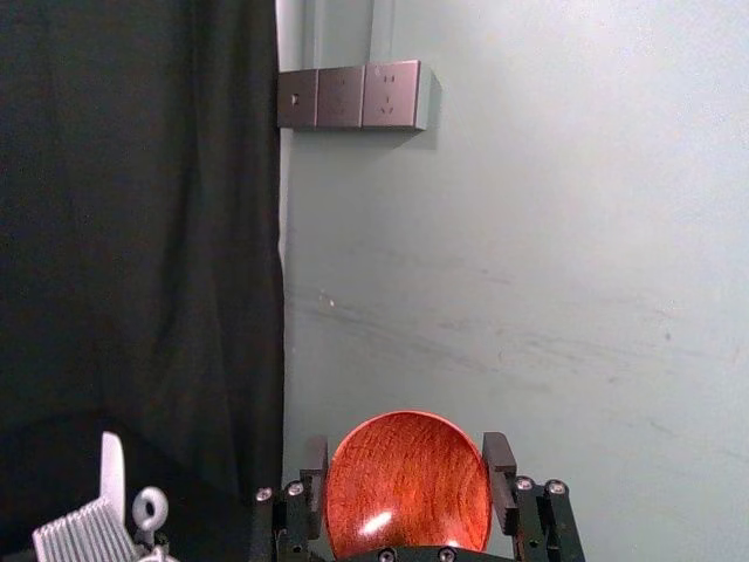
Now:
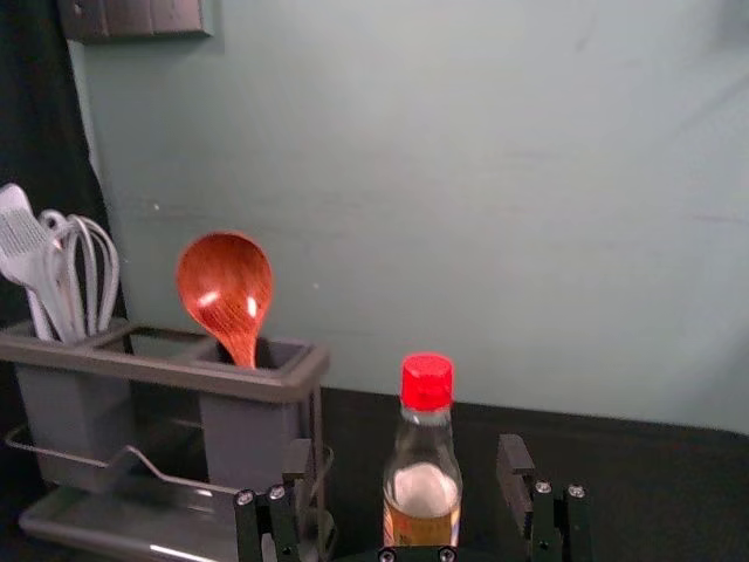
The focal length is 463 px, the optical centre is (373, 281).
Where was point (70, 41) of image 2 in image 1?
[282, 128]
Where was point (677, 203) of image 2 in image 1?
out of view
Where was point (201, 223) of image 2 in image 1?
[375, 331]
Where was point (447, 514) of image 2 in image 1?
out of view
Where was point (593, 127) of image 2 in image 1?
out of view
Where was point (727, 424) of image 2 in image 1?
out of view
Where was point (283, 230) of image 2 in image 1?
[468, 363]
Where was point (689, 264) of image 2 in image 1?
out of view
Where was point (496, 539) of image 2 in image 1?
out of view
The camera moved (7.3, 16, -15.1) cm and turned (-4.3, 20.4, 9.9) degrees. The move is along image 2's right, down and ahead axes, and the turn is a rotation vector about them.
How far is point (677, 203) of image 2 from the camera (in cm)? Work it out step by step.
In image 1: out of view, so can't triangulate
Estimated depth: about 72.1 cm
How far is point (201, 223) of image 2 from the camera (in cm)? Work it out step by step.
In image 1: (375, 331)
Lens distortion: small
With the camera's turn undone = (375, 331) rotated by (4.3, -20.4, -9.9) degrees = (211, 312)
Parallax in y = 312 - 223 = 89 px
Pixels from centre = 312 - 281 = 31 px
Depth = (focal length * move down - pixels from centre * move ahead) / parallax = (463 * 16 - 31 * (-15.1)) / 89 = (7408 - (-468.1)) / 89 = 7876.1 / 89 = 88.5 cm
